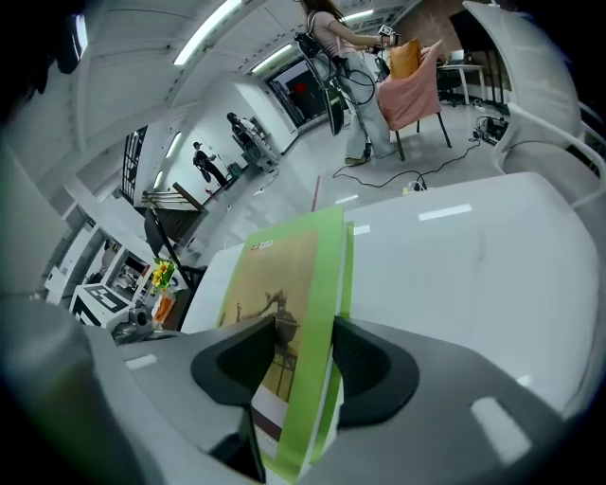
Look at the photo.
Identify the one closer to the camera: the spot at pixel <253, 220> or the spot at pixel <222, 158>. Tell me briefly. The spot at pixel <253, 220>, it seems.
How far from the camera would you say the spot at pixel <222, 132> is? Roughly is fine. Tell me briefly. Around 3.1 m.
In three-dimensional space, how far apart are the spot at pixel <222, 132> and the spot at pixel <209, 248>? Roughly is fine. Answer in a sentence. That's roughly 3.4 m.
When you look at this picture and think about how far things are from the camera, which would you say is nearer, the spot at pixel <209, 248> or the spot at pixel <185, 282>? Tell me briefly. The spot at pixel <185, 282>.
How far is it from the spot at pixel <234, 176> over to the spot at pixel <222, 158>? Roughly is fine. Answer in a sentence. That's roughly 0.7 m.
